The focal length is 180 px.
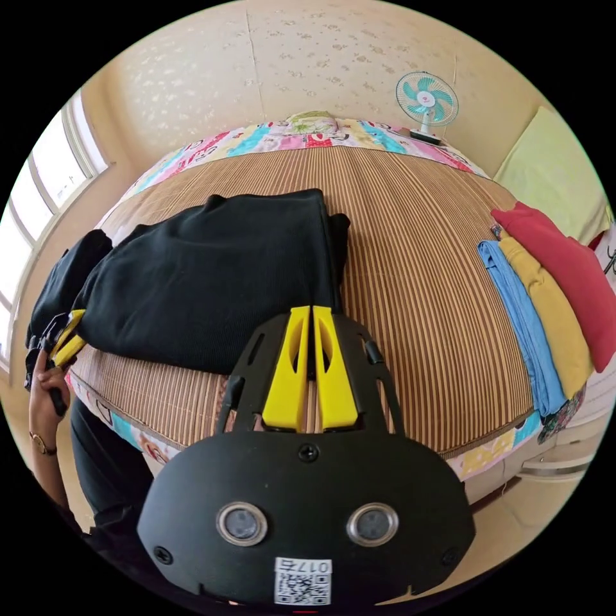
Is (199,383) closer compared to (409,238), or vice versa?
(199,383)

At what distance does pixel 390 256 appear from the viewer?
24.8 cm

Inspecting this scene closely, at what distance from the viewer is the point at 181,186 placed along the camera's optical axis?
0.454 metres

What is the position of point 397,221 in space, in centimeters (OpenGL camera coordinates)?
(16.9, 17.4, -29.0)

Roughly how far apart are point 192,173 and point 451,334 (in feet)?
3.056

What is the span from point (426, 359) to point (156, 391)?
345 millimetres

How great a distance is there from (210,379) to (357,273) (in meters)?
0.231

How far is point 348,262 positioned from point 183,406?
29.1 cm

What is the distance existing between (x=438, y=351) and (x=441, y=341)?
0.048 feet

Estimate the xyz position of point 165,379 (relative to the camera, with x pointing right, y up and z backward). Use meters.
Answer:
(-0.188, -0.086, -0.182)

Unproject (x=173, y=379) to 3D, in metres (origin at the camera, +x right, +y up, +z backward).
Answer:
(-0.172, -0.084, -0.183)

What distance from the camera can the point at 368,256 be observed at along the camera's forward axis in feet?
0.824

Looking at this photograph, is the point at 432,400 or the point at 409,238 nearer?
the point at 432,400

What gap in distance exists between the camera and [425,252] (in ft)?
0.836

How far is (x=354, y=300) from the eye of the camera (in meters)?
0.220

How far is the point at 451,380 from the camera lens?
0.163 m

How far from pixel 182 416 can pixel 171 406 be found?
0.022 meters

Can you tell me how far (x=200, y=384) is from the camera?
18.0cm

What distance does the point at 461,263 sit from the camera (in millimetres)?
242

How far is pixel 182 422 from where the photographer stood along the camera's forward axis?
0.160 meters
